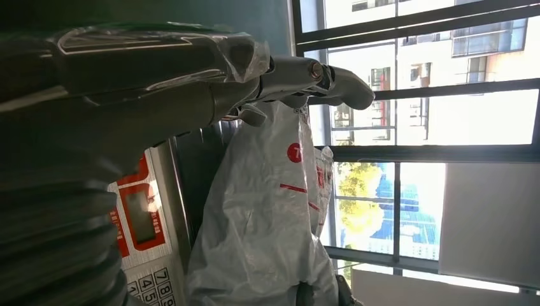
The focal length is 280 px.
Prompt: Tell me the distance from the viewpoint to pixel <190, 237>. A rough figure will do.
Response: Around 30 centimetres

